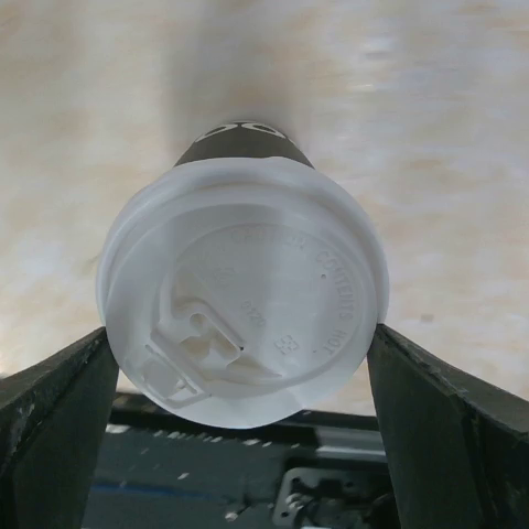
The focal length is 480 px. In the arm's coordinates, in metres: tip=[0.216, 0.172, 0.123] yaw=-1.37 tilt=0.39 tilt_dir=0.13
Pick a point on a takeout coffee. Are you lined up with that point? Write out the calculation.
Takeout coffee: pixel (243, 303)
Spot straight below the gripper: (243, 333)
Offset right in the image ≈ 0.000 m
Offset up in the image ≈ 0.017 m
Image right, in the arm's axes = (cos(yaw), sin(yaw)) = (cos(-1.37), sin(-1.37)) = (0.199, -0.980)
Image up, in the arm's axes = (-sin(yaw), cos(yaw)) = (0.980, 0.199)
Move = offset right × image right + offset up × image up = 0.000 × (0.199, -0.980) + 0.017 × (0.980, 0.199) = (0.017, 0.003) m
Target = tip + move = (0.216, 0.172) + (0.017, 0.003) = (0.233, 0.175) m
Distance to move = √(0.017² + 0.003²) = 0.017 m
Lined up (within 0.02 m)? 0.017 < 0.02, so yes
